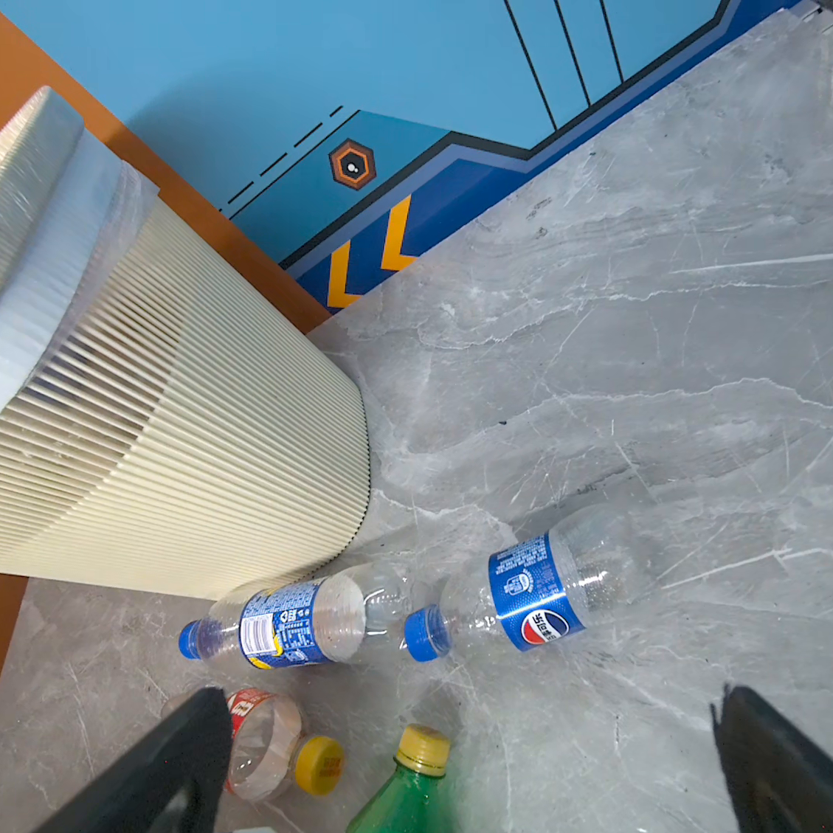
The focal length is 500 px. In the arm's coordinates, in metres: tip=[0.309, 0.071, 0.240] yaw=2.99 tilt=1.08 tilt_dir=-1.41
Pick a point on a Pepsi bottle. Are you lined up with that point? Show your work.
Pepsi bottle: at (535, 602)
Going straight down, the gripper lands at: (680, 726)
Gap right in the picture ≈ -0.055 m
Gap up in the picture ≈ 0.057 m
Picture right, in the arm's axes = (cos(yaw), sin(yaw)) = (cos(2.99), sin(2.99)) = (-0.989, 0.151)
Picture up, in the arm's axes = (-sin(yaw), cos(yaw)) = (-0.151, -0.989)
Move = gap right · picture right + gap up · picture up = -0.055 · (-0.989, 0.151) + 0.057 · (-0.151, -0.989) = (0.046, -0.065) m
Target = tip + move = (0.309, 0.071) + (0.046, -0.065) = (0.355, 0.006) m
Distance to move = √(0.046² + (-0.065)²) = 0.080 m
Lined up (within 0.02 m)? 0.080 ≥ 0.02, so no
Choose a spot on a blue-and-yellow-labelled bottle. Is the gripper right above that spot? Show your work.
Blue-and-yellow-labelled bottle: at (279, 624)
Going straight down, the gripper lands at: (680, 726)
Gap right in the picture ≈ -0.252 m
Gap up in the picture ≈ 0.064 m
Picture right, in the arm's axes = (cos(yaw), sin(yaw)) = (cos(2.99), sin(2.99)) = (-0.989, 0.151)
Picture up, in the arm's axes = (-sin(yaw), cos(yaw)) = (-0.151, -0.989)
Move = gap right · picture right + gap up · picture up = -0.252 · (-0.989, 0.151) + 0.064 · (-0.151, -0.989) = (0.240, -0.101) m
Target = tip + move = (0.309, 0.071) + (0.240, -0.101) = (0.549, -0.030) m
Distance to move = √(0.240² + (-0.101)²) = 0.260 m
Lined up (within 0.02 m)? 0.260 ≥ 0.02, so no
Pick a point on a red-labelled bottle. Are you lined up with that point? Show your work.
Red-labelled bottle: at (264, 740)
Going straight down, the gripper lands at: (680, 726)
Gap right in the picture ≈ -0.272 m
Gap up in the picture ≈ -0.004 m
Picture right, in the arm's axes = (cos(yaw), sin(yaw)) = (cos(2.99), sin(2.99)) = (-0.989, 0.151)
Picture up, in the arm's axes = (-sin(yaw), cos(yaw)) = (-0.151, -0.989)
Move = gap right · picture right + gap up · picture up = -0.272 · (-0.989, 0.151) + (-0.004) · (-0.151, -0.989) = (0.270, -0.037) m
Target = tip + move = (0.309, 0.071) + (0.270, -0.037) = (0.579, 0.034) m
Distance to move = √(0.270² + (-0.037)²) = 0.273 m
Lined up (within 0.02 m)? 0.273 ≥ 0.02, so no
